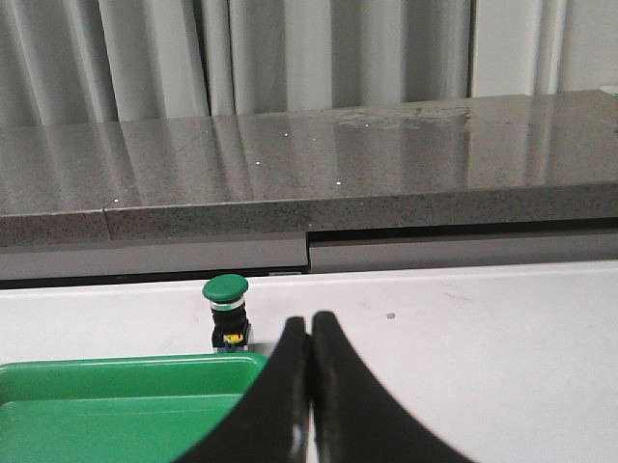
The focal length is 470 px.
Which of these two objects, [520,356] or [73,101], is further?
[73,101]

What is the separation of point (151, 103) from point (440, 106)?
0.681m

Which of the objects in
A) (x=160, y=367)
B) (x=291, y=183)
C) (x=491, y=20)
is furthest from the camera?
(x=491, y=20)

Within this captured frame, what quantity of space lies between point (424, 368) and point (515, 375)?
2.80 inches

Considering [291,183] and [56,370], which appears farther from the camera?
[291,183]

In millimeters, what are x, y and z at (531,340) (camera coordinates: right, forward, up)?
(202, 429, -107)

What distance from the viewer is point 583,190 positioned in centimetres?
50.5

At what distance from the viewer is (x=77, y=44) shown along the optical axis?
111.3 centimetres

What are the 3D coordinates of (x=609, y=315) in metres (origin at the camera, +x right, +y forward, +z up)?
(0.287, 0.454, -0.090)

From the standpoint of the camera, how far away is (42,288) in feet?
1.916

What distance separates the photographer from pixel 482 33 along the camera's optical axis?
1.033 metres

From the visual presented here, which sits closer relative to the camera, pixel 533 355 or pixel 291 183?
pixel 533 355

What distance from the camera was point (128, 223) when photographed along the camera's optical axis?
0.543 m

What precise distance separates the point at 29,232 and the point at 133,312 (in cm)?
15.9

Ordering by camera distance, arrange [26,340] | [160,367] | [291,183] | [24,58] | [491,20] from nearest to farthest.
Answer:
[160,367] < [26,340] < [291,183] < [491,20] < [24,58]

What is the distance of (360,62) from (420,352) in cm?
86.6

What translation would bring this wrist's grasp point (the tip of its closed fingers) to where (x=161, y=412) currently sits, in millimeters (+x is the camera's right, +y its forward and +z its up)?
(-117, 264, -121)

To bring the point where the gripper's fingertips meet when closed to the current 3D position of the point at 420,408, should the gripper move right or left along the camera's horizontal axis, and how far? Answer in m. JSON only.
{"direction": "right", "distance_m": 0.084}

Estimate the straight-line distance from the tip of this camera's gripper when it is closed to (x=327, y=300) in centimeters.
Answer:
40.1

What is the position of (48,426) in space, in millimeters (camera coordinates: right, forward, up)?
(-200, 373, -161)

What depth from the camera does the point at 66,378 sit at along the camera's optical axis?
1.301ft

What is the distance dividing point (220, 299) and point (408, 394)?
0.551ft

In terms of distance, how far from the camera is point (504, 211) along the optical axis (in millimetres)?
518

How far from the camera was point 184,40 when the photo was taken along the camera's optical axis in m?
1.070

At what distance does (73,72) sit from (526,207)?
3.515ft

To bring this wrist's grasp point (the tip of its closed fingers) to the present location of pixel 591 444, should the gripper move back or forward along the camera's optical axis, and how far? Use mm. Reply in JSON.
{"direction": "forward", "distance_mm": 206}

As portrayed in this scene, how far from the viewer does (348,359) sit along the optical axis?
0.089 m
